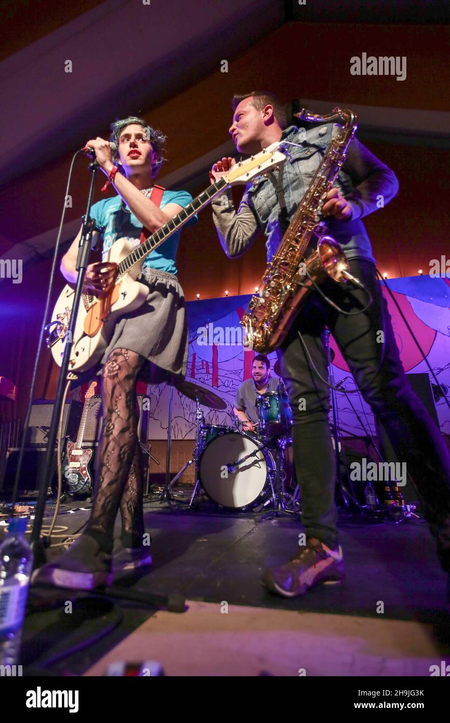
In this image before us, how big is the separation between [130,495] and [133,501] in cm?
4

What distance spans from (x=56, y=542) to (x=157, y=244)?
222cm

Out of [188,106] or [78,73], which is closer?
[78,73]

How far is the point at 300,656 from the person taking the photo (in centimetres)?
111

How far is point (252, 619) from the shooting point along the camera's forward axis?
4.47 ft

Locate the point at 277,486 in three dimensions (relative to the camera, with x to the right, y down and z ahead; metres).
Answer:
(0.68, 1.62, 5.07)

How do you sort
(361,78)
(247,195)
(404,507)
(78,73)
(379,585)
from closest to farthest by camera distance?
(379,585)
(247,195)
(404,507)
(78,73)
(361,78)

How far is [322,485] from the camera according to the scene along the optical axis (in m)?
1.84

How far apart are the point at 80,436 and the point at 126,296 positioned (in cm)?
476

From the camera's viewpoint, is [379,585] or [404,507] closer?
[379,585]

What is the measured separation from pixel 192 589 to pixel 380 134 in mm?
8287

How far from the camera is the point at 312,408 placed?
6.32 ft

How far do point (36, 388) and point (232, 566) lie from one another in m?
7.92

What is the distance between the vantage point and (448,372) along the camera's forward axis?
6.14 meters

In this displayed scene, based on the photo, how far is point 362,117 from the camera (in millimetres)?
7016

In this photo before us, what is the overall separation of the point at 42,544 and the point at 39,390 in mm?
7667

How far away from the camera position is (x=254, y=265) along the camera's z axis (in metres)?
7.86

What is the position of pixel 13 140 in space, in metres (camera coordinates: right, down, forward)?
(-3.09, -3.23, 5.72)

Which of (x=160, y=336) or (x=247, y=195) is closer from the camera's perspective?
(x=160, y=336)

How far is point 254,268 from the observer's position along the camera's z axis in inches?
309

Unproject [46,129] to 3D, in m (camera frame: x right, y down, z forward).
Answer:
(-2.70, -3.51, 5.90)

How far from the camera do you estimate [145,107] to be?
677 cm

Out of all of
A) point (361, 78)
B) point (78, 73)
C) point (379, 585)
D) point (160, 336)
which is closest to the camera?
point (379, 585)
